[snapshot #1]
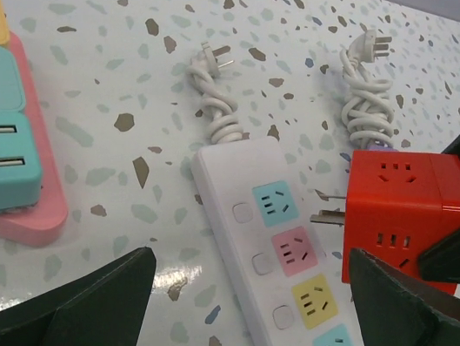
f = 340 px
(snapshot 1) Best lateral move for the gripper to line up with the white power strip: right.
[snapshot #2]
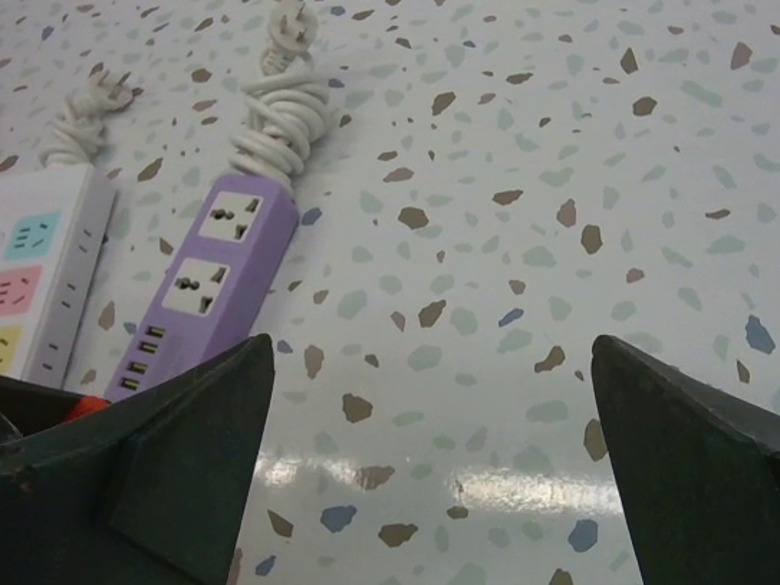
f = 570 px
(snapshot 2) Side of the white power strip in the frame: left.
